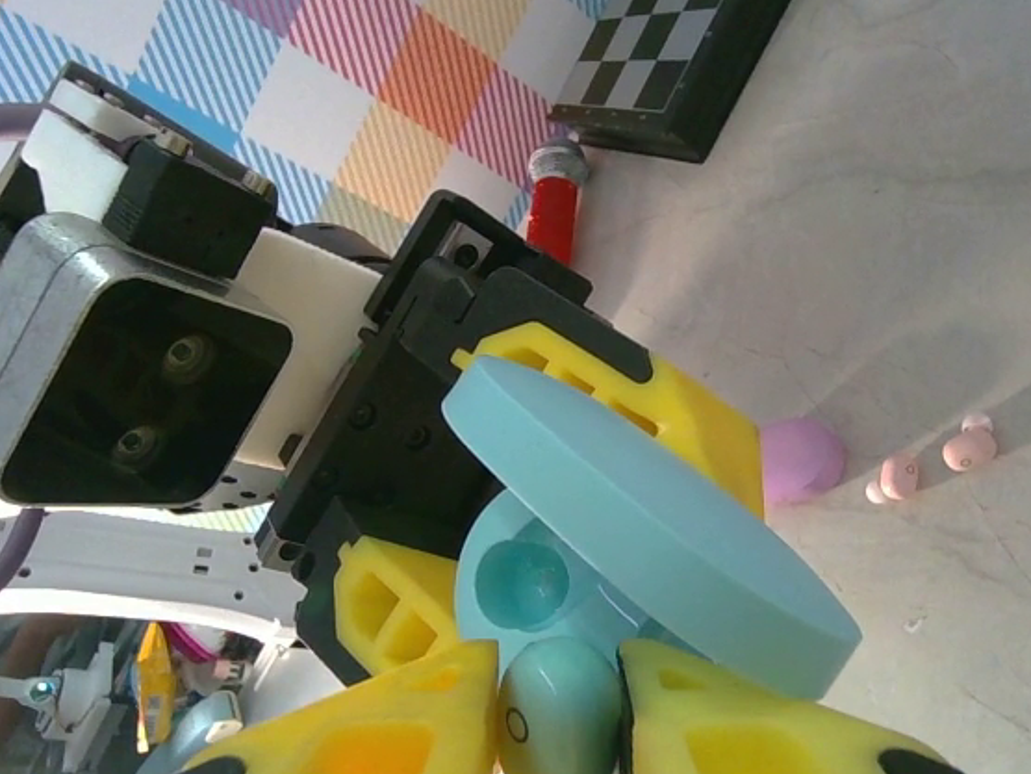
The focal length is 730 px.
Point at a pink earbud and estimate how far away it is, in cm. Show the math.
Location: (974, 446)
Edge pixels: (942, 456), (991, 431)
Size in pixels = √((991 - 942)² + (456 - 431)²) = 55 px
Physical size ≈ 2.3 cm
Distance = focal length × physical size / size in pixels = 730 × 2.3 / 55 = 30.5 cm
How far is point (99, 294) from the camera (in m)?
0.104
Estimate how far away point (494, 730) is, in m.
0.081
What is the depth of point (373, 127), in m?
0.673
